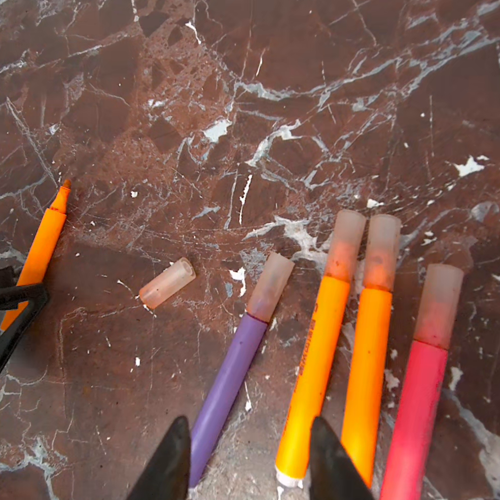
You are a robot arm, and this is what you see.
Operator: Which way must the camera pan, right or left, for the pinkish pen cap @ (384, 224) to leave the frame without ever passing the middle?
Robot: Left.
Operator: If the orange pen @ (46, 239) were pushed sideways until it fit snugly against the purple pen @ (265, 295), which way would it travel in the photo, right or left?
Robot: Right.
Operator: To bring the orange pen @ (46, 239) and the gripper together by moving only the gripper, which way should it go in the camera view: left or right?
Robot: Left.
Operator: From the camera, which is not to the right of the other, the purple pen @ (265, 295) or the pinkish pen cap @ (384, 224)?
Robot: The purple pen.
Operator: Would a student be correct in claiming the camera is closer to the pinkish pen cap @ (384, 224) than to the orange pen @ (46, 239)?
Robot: Yes.
